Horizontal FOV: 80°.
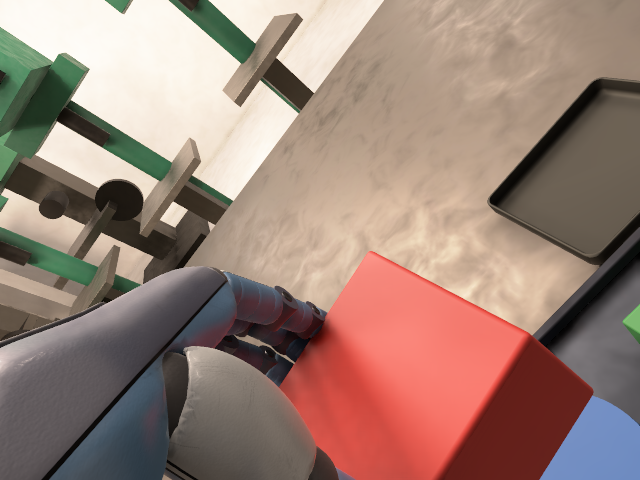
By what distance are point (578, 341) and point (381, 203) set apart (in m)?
0.364

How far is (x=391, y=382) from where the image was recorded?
0.129 m

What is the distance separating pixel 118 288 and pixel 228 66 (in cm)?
305.9

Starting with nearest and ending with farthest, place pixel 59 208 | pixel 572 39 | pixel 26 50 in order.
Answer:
pixel 572 39, pixel 26 50, pixel 59 208

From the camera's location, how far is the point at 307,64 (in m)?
4.044

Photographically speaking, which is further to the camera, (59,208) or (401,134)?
(59,208)

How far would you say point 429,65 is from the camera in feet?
2.345

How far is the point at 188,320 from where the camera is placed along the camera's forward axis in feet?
0.291

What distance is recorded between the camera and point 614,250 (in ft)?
1.111

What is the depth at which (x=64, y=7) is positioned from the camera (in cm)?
387.6

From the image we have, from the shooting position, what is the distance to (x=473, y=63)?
2.042 ft

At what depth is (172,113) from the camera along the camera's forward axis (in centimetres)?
465.9

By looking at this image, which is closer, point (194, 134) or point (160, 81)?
point (160, 81)

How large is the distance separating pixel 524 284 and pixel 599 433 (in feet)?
0.608

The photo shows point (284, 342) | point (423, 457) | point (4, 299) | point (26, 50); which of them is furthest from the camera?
point (4, 299)

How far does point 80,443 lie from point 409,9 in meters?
1.040

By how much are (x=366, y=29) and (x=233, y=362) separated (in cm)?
112.1

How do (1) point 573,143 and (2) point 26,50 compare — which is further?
(2) point 26,50

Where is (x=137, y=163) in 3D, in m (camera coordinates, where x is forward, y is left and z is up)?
(2.559, 1.232, 0.517)

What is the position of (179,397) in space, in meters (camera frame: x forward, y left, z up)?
(0.072, 0.027, -0.030)

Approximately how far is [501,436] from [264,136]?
13.299 ft

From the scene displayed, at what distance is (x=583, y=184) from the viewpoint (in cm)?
39.3

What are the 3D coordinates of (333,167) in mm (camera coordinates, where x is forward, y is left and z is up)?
(797, -28, 152)
